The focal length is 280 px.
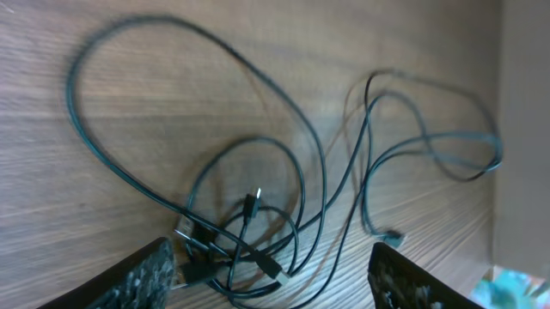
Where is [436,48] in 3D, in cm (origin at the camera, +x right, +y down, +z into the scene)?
(26.1, -17.4, 44.9)

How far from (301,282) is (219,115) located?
0.176m

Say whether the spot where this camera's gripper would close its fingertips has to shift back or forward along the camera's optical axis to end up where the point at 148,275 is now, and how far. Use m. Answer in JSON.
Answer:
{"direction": "back", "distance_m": 0.019}

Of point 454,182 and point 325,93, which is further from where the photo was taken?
point 454,182

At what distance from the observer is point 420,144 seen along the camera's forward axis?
0.424 meters

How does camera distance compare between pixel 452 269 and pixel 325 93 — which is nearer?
pixel 325 93

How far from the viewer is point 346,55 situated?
0.296m

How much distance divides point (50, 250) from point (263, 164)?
14.4 cm

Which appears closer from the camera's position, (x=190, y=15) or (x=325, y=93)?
(x=190, y=15)

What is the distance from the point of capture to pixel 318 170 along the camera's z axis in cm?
27.4

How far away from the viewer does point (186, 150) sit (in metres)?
0.188

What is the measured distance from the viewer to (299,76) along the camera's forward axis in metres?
0.252

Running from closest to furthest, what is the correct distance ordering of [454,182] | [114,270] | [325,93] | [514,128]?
[114,270], [325,93], [454,182], [514,128]

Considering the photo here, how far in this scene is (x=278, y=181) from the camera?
24.1 cm

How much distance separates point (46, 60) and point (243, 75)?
11.8cm

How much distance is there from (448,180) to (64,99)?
563 millimetres

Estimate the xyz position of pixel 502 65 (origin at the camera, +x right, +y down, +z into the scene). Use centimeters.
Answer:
(57.3, -22.7, 69.8)

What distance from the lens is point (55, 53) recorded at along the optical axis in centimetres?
14.1

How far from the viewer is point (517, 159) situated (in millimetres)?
682

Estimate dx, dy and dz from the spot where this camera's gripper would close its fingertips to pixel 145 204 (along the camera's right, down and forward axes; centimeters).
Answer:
(-8.0, -0.3, 7.7)

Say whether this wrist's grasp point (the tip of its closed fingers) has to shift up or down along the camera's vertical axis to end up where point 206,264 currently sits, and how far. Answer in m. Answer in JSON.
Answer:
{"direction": "down", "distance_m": 0.044}

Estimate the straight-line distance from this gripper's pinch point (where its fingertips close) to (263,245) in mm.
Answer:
145

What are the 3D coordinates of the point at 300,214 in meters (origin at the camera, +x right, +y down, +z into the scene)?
(0.023, 0.055, 0.259)

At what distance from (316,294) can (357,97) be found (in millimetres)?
215

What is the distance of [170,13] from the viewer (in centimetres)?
17.7

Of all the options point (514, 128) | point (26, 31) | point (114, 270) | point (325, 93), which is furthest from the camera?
point (514, 128)

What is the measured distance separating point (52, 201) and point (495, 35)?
88.4cm
